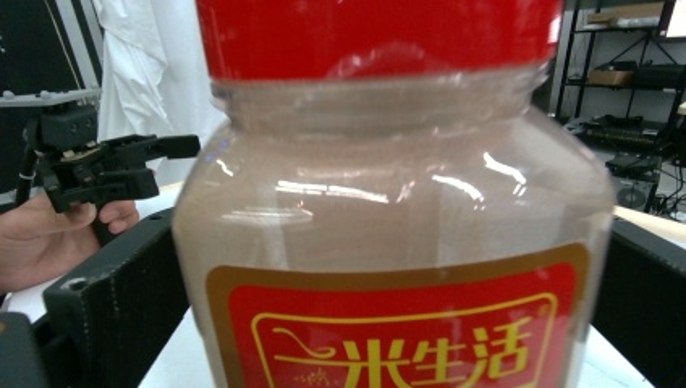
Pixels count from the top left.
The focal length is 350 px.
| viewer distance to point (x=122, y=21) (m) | 1.4 |
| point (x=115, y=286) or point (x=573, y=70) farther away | point (x=573, y=70) |
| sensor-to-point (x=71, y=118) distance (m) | 0.3 |
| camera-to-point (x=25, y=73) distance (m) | 1.3 |
